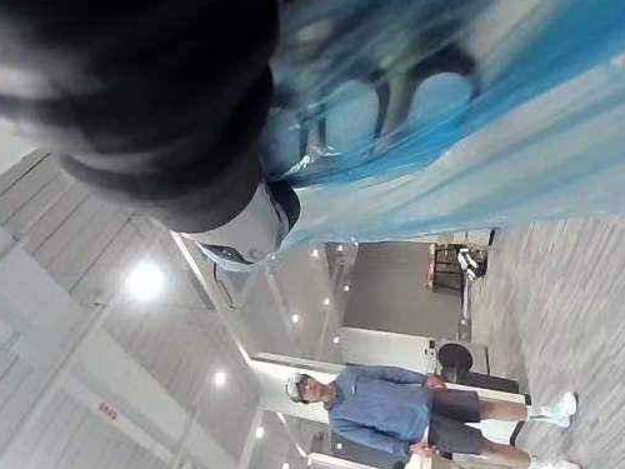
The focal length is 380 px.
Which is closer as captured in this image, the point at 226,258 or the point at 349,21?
the point at 349,21

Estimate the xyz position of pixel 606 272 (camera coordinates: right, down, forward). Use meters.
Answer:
(1.318, 0.166, 1.846)

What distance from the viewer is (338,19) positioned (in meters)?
0.065

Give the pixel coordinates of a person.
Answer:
[389,410]

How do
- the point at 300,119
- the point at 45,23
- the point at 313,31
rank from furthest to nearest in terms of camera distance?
the point at 300,119 → the point at 313,31 → the point at 45,23

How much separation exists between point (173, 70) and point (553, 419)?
2.855 metres

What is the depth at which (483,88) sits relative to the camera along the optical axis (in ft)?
0.300

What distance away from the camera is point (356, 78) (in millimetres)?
81

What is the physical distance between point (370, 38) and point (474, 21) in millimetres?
22

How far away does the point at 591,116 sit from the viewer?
137 millimetres

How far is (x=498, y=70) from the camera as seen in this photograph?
87mm

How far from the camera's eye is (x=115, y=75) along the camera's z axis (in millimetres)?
45

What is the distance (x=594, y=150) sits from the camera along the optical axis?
14.8cm

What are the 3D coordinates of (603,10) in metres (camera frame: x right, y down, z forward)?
(0.072, -0.056, 0.099)

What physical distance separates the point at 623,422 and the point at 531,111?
2.095m

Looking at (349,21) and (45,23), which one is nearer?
(45,23)

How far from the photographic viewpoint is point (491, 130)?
0.480 ft
